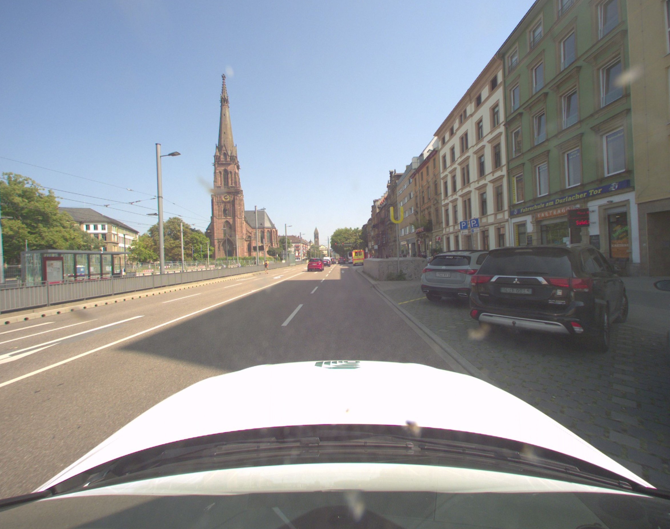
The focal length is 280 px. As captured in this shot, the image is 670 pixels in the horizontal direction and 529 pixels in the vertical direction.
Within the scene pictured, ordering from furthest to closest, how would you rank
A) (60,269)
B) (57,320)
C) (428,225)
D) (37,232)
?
(37,232) > (428,225) > (60,269) > (57,320)

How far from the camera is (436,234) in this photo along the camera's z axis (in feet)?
124

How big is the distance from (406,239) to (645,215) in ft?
144

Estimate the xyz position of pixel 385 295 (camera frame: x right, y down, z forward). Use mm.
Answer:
(1970, 1195, 10900)

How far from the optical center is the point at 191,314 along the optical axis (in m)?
7.69

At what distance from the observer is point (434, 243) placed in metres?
38.9

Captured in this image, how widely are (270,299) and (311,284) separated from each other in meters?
6.23

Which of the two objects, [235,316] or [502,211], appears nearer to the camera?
[235,316]

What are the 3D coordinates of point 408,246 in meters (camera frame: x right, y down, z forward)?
(14.69, -3.66, 55.29)

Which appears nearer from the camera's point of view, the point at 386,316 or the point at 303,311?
the point at 386,316

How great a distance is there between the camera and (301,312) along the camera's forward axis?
7871 mm

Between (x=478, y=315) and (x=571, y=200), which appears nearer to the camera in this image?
(x=478, y=315)

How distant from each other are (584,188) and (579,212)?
1650 mm

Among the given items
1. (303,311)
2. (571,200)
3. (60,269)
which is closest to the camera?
(303,311)

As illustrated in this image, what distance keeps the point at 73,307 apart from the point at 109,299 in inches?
83.1

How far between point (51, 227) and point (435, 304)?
3503 inches

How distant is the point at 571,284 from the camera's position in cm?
397

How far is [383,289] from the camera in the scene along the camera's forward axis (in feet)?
41.4

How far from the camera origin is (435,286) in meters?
8.30

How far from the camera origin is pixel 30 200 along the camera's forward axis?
5633cm

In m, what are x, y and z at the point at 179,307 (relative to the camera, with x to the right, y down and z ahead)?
(-5.32, 1.45, 9.44)

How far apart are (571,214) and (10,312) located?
79.7 feet

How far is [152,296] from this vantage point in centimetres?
1462
